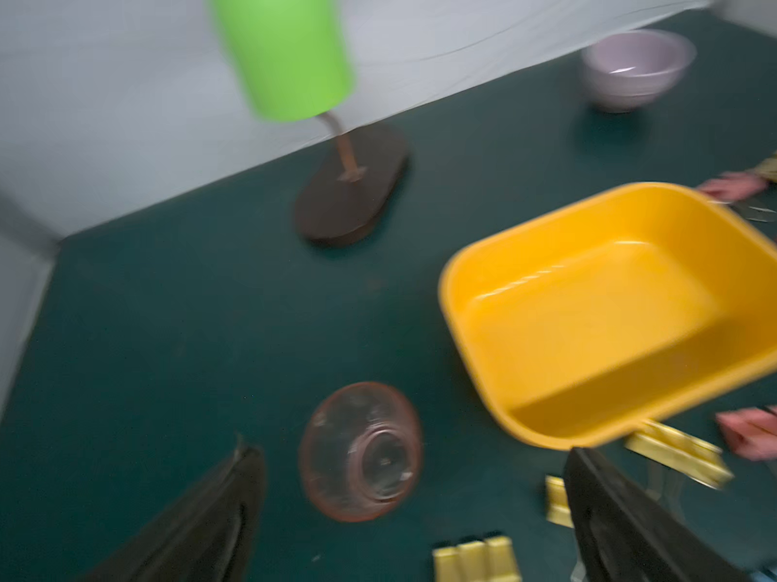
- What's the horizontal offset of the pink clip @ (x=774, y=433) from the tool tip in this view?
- Lining my fingers up with the pink clip @ (x=774, y=433) takes a sideways move of 24.9 cm to the right.
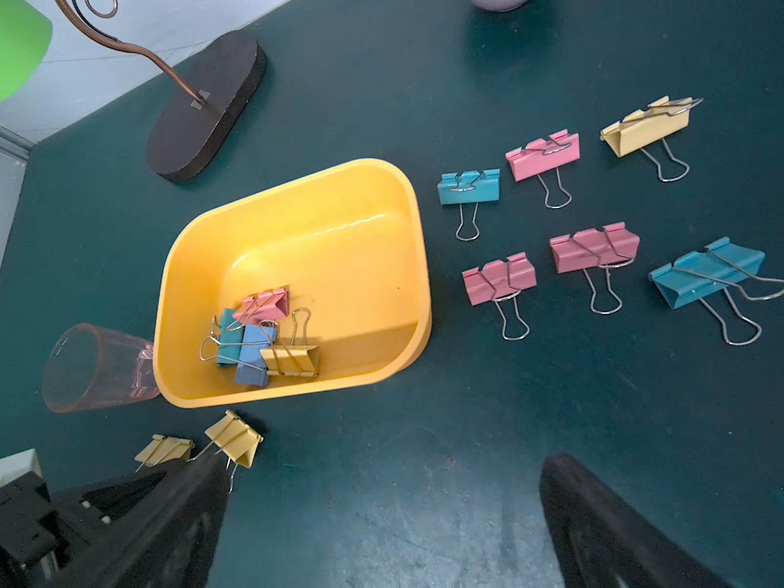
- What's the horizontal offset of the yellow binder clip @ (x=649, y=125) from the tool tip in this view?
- Lining my fingers up with the yellow binder clip @ (x=649, y=125) takes a sideways move of 20.7 cm to the right.
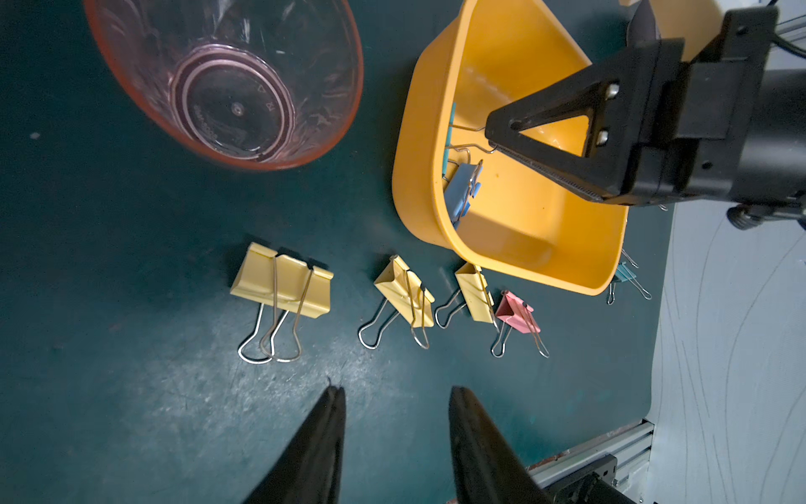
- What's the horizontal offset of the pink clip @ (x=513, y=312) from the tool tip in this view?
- Lining my fingers up with the pink clip @ (x=513, y=312) takes a sideways move of 11.2 cm to the right.
